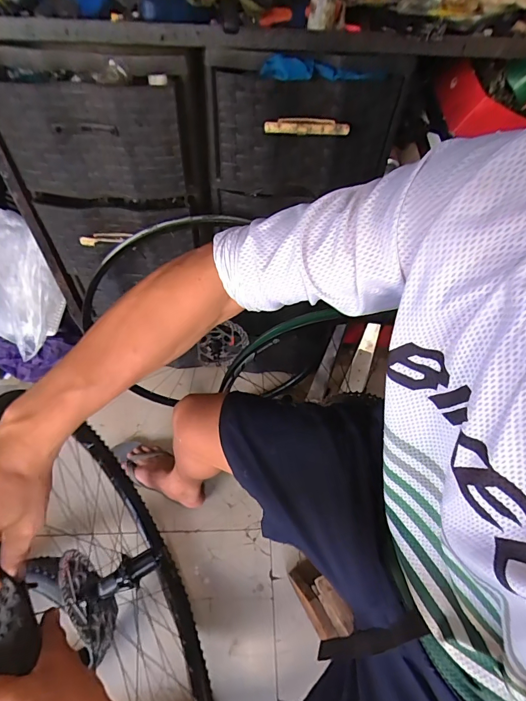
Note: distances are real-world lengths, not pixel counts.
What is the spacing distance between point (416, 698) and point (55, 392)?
0.467 metres

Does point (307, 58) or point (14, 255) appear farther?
point (14, 255)

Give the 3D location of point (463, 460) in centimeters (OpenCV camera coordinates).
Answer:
(14.4, 7.9, 28.4)

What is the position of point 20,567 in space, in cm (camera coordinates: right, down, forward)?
(-21.5, 19.2, 35.1)

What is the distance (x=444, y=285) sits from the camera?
0.832 ft

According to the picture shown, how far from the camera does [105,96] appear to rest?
1.985 feet

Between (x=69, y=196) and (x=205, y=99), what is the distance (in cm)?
31.3

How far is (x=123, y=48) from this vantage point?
58.4 cm

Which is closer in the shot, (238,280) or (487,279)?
(487,279)

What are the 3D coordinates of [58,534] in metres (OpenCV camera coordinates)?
(-0.479, 0.431, 0.929)

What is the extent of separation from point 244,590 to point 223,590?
0.050 meters

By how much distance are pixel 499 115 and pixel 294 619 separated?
1119 millimetres

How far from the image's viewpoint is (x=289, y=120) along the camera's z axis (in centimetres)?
64.9

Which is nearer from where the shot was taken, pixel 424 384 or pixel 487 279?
pixel 487 279

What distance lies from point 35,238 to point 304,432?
0.732 metres

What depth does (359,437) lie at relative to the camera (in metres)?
0.540

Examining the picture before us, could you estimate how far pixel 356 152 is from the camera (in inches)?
28.59

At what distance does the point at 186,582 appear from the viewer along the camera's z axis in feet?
2.963

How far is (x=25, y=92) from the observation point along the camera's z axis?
58.7 centimetres

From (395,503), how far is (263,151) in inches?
23.58

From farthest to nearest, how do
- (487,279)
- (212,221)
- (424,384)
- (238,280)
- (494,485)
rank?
(212,221)
(238,280)
(424,384)
(494,485)
(487,279)

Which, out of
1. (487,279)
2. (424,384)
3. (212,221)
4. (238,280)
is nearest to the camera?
(487,279)

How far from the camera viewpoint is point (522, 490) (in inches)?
9.63
